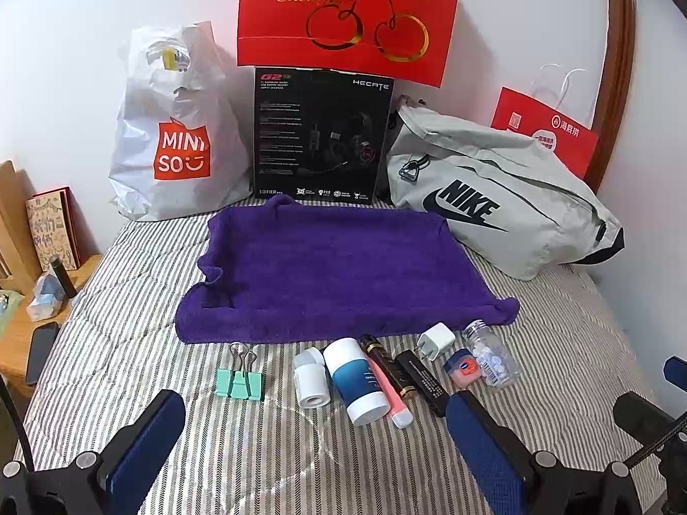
Scanning the photo from the right edge inward, does the green binder clip show up later than the gold-black tube?
Yes
To help a person at the camera spot the small white bottle located at column 311, row 384, should I tell them it's left or right of the white charger plug?
Left
Which way would a fan aimed from the green binder clip at the white charger plug push the air, left or right as seen by the camera?
Right
With columns numbered from the right edge, is the column shift that would bring the grey Nike bag located at column 498, row 200 to the centre negative or positive?
Positive
